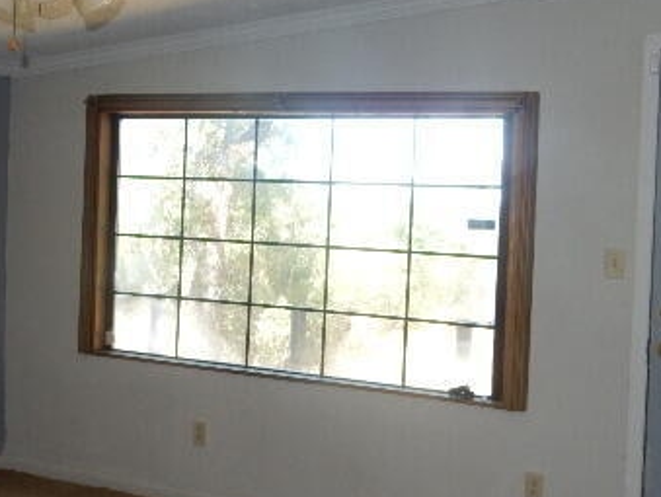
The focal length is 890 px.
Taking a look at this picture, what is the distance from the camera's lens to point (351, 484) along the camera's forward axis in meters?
3.72

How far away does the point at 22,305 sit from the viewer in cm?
438

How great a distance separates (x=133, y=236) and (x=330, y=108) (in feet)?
3.92

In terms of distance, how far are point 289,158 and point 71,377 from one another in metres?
1.52

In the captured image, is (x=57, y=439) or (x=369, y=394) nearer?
(x=369, y=394)

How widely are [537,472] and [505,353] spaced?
0.46m

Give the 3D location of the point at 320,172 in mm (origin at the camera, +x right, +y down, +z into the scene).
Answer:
(-42, -326, 3801)

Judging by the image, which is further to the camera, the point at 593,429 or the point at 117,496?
the point at 117,496

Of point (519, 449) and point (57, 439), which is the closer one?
point (519, 449)

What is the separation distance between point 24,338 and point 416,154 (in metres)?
2.16

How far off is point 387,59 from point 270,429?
5.39 feet

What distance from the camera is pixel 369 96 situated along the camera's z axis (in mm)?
3608

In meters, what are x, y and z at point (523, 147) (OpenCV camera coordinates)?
(0.73, -0.39, 3.38)

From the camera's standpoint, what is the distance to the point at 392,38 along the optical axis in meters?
3.59

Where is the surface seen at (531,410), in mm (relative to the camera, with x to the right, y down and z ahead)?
(762, 612, 3431)

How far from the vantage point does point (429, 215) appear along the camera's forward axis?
362cm

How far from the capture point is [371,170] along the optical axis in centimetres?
372

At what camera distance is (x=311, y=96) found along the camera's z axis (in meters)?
3.71

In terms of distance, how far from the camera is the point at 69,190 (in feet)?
13.9

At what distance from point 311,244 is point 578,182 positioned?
1.15m

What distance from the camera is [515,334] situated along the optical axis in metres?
3.42
